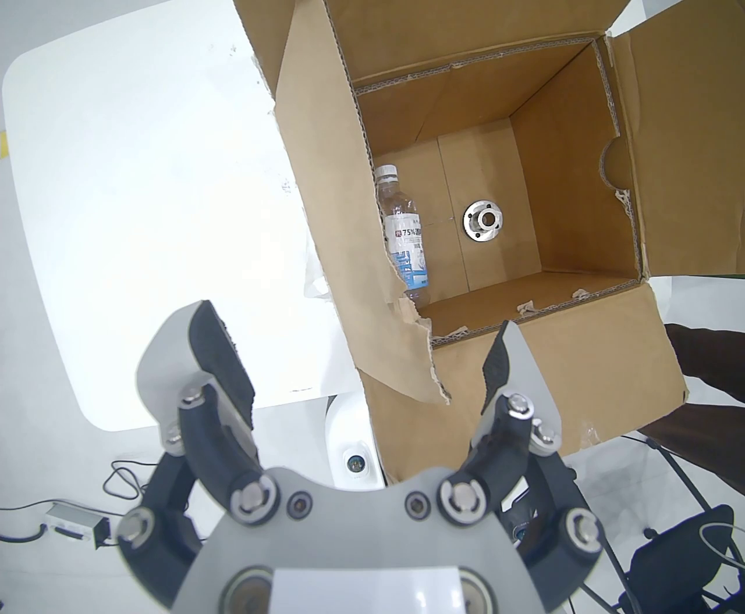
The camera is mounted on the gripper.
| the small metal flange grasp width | 5.7cm |
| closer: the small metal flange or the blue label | the blue label |
